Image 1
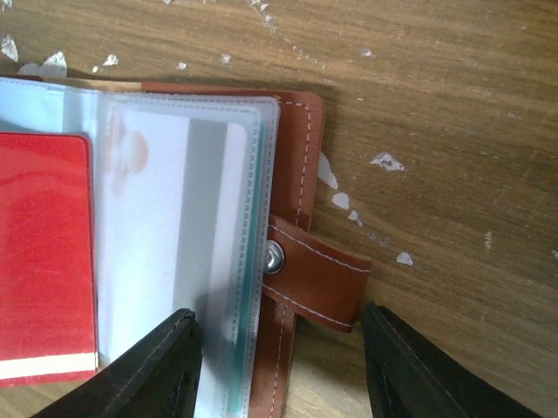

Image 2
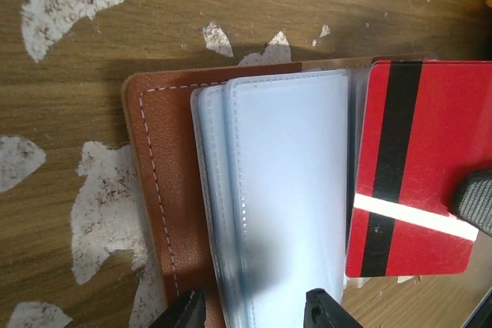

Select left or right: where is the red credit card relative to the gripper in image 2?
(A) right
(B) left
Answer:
A
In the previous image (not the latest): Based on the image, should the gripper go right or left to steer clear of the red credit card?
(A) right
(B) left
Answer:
A
